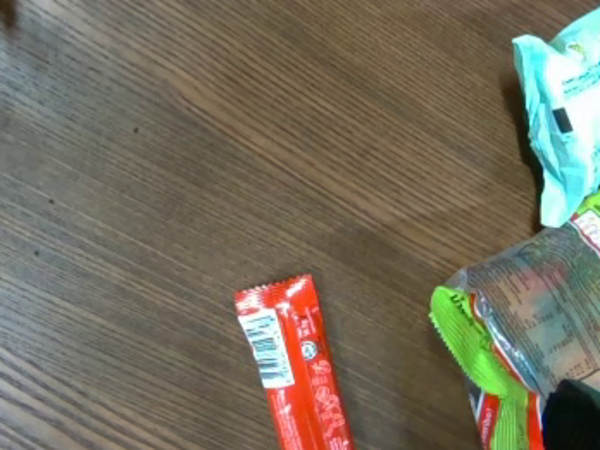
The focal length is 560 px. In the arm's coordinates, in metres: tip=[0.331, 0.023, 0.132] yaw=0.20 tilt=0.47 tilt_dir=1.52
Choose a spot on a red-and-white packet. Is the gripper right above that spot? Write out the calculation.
Red-and-white packet: at (276, 307)
Spot straight below the gripper: (223, 294)
Offset right in the image ≈ 0.024 m
Offset up in the image ≈ -0.005 m
Image right, in the arm's axes = (cos(yaw), sin(yaw)) = (cos(0.20), sin(0.20)) = (0.980, 0.199)
Image up, in the arm's axes = (-sin(yaw), cos(yaw)) = (-0.199, 0.980)
Move = offset right * image right + offset up * image up = 0.024 * (0.980, 0.199) + (-0.005) * (-0.199, 0.980) = (0.025, 0.000) m
Target = tip + move = (0.331, 0.023) + (0.025, 0.000) = (0.356, 0.023) m
Distance to move = sqrt(0.025^2 + 0.000^2) = 0.025 m
Lined up (within 0.02 m)? 0.025 >= 0.02, so no
